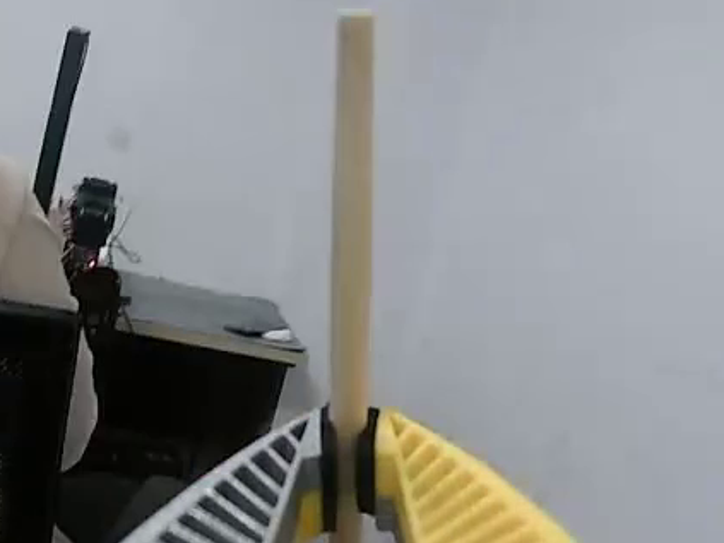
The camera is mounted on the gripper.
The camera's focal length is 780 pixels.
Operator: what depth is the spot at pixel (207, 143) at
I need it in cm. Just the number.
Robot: 195.2
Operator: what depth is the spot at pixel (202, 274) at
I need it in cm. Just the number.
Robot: 197.4
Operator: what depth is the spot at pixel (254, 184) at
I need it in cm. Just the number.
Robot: 195.7
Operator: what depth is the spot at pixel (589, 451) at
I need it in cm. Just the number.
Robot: 104.2
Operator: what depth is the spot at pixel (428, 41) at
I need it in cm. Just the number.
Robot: 169.8
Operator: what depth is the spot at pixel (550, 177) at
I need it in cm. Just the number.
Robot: 124.3
